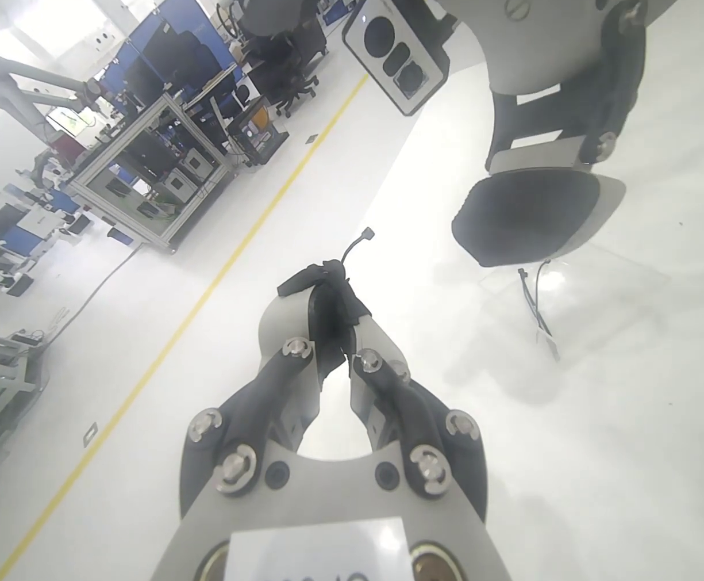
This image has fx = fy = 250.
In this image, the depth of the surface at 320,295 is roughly 11.9 cm.
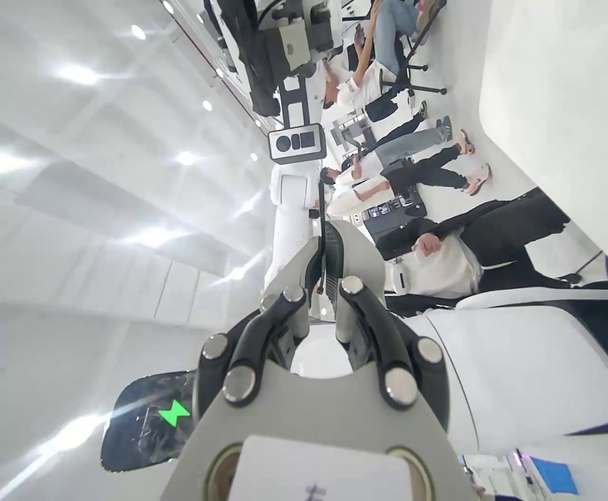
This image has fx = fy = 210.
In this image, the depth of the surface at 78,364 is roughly 297.8 cm.
